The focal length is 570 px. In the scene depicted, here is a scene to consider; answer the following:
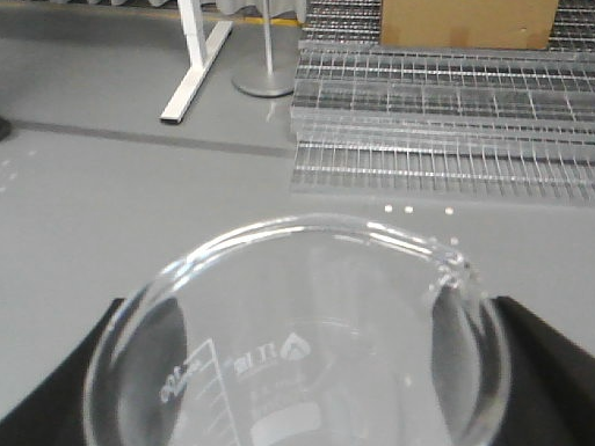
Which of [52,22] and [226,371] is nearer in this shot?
[226,371]

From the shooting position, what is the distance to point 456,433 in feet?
0.344

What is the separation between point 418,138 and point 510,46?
39.7 centimetres

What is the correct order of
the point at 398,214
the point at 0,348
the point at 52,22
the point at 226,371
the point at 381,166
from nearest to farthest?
the point at 226,371
the point at 0,348
the point at 398,214
the point at 381,166
the point at 52,22

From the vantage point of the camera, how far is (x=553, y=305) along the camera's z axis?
1312mm

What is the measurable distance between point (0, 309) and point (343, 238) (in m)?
1.413

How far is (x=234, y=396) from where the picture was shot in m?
0.146

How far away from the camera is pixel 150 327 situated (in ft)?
0.400

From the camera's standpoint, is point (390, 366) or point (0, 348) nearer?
point (390, 366)

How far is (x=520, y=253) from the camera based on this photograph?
1.421 m

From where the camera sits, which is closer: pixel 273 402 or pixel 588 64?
pixel 273 402

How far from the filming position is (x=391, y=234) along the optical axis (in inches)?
5.51

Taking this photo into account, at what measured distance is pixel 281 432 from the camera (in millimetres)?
156

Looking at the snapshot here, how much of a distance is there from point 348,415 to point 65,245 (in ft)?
4.819

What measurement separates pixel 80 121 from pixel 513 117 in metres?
1.344

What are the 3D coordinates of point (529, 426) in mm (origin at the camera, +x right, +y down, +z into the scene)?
(36, 32, 91)

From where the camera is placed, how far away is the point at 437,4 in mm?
1600

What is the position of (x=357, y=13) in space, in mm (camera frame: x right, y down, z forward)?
(205, -717, 1915)

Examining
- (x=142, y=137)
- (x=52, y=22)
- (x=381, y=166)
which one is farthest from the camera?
(x=52, y=22)

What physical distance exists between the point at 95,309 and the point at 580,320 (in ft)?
3.557

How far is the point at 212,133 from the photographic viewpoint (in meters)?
1.809

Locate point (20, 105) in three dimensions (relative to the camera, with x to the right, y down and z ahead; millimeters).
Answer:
(-934, -398, 1954)
